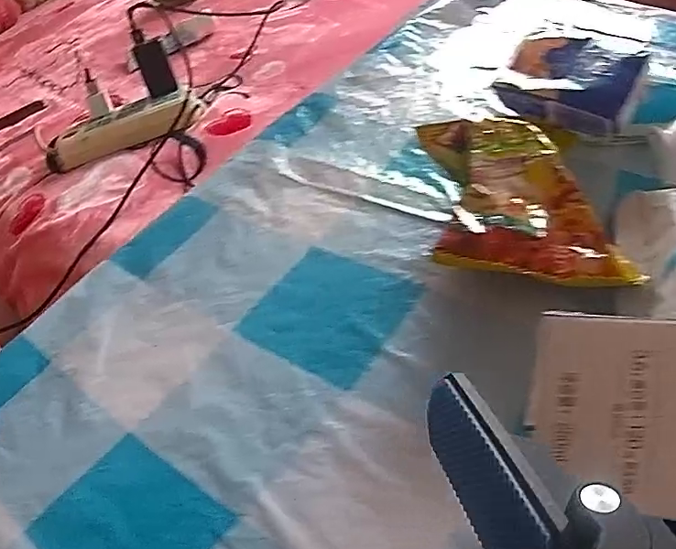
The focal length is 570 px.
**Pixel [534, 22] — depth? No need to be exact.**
38 cm

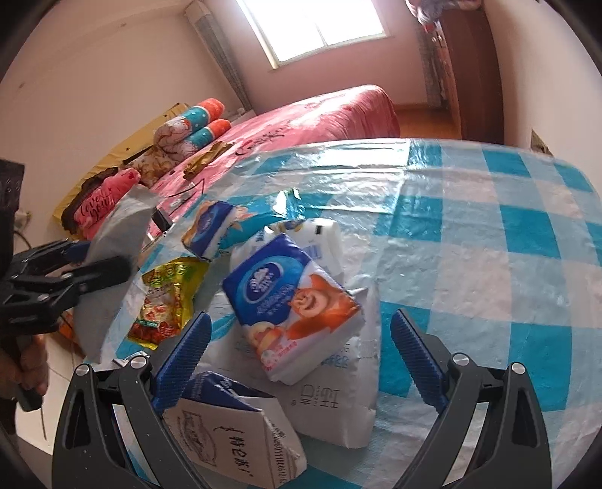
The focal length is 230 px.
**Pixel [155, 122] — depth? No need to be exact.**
183 cm

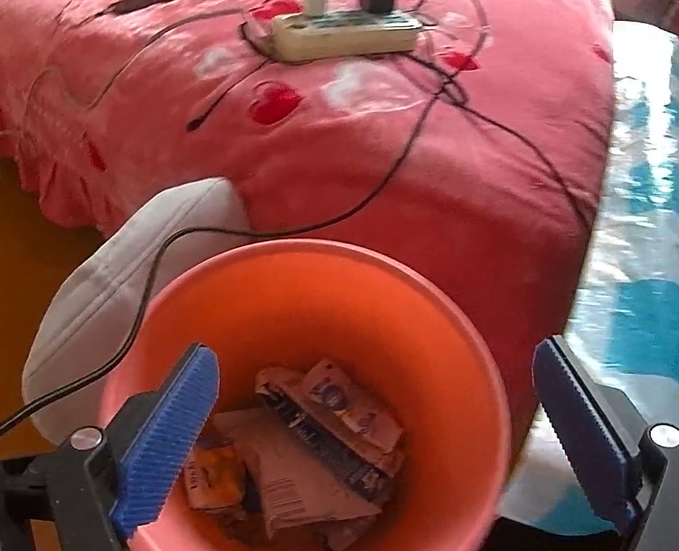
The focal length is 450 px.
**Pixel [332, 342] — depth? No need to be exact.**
34 cm

